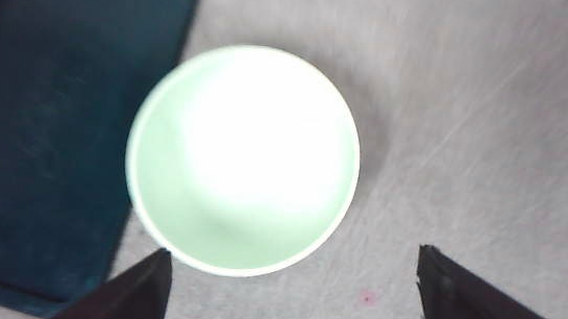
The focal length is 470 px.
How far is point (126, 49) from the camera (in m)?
0.341
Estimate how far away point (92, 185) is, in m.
0.325
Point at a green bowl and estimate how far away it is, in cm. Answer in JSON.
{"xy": [244, 143], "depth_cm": 33.2}
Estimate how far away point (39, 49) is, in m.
0.343
